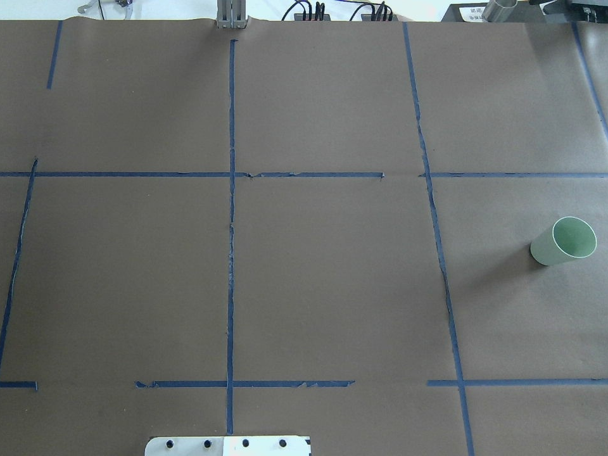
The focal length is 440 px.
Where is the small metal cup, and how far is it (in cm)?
(496, 11), 107.3 cm
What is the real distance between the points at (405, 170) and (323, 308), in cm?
34.0
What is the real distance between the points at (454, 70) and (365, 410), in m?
0.758
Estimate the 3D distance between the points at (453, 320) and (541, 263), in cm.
20.8
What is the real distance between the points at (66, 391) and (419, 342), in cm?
62.3
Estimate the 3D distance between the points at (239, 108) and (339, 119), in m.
0.217
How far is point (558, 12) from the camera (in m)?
1.149
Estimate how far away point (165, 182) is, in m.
0.892
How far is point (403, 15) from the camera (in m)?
1.163
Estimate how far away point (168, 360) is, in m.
0.768
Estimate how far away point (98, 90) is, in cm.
96.9
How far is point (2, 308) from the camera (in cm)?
79.8
